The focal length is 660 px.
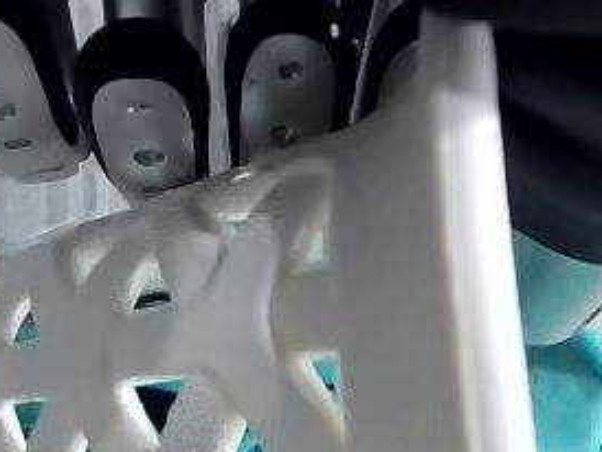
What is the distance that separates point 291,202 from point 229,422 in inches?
1.03

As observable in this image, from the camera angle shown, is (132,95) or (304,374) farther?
(132,95)

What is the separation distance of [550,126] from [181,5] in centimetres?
5.4

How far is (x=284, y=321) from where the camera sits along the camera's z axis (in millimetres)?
71

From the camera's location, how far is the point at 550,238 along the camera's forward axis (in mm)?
97

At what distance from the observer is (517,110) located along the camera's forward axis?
0.073m

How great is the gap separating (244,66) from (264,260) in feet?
0.107

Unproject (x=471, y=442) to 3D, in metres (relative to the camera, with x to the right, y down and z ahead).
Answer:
(0.014, 0.018, 0.056)

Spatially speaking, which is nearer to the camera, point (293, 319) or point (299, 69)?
point (293, 319)

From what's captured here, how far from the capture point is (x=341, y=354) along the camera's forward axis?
0.066 meters

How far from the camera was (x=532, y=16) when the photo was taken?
6.1 centimetres

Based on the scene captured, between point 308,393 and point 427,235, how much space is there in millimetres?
21

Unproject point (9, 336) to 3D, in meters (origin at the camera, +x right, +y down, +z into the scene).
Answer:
(-0.044, 0.017, 0.100)

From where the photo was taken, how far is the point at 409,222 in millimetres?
62

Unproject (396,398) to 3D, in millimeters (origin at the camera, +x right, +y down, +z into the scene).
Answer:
(9, 16, 61)

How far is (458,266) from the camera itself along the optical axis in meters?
0.059

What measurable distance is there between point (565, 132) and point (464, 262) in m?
0.024

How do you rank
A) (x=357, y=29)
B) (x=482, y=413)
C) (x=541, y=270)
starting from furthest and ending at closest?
(x=541, y=270)
(x=357, y=29)
(x=482, y=413)

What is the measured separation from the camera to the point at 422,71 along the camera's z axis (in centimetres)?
6.7

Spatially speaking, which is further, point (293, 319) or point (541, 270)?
point (541, 270)

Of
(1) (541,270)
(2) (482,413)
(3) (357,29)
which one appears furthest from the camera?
(1) (541,270)

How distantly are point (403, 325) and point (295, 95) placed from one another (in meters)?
0.046

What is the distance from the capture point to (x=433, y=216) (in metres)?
0.061
